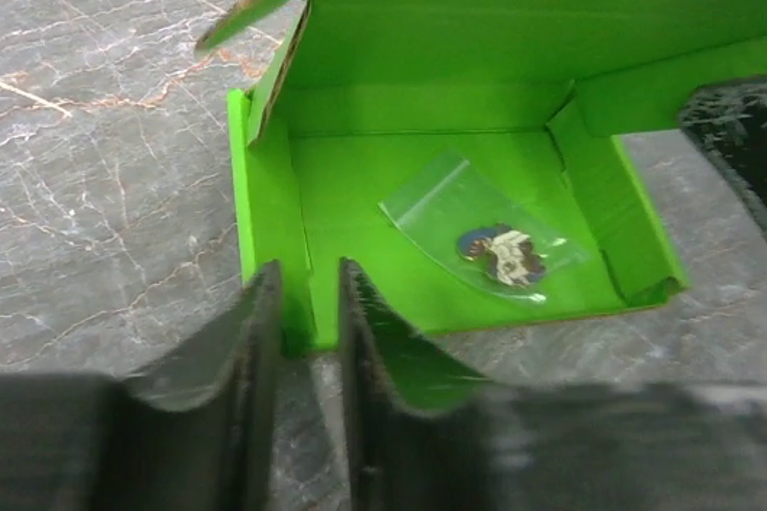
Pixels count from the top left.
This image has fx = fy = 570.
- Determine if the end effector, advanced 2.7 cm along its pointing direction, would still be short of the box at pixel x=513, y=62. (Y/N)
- Y
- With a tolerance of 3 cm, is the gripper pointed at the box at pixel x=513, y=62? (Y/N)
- N
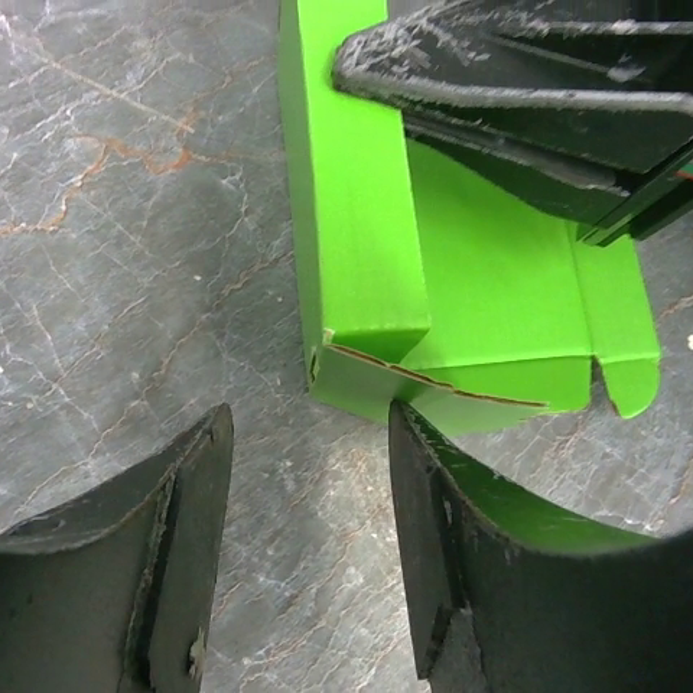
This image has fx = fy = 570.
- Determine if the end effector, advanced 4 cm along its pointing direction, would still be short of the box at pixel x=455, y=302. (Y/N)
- Y
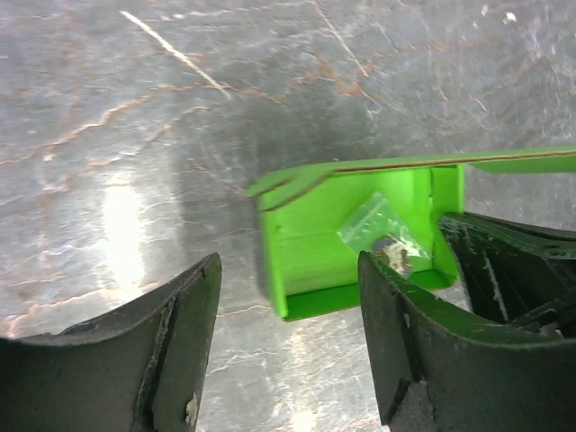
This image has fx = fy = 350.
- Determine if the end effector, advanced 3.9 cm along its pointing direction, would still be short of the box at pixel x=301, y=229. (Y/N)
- Y
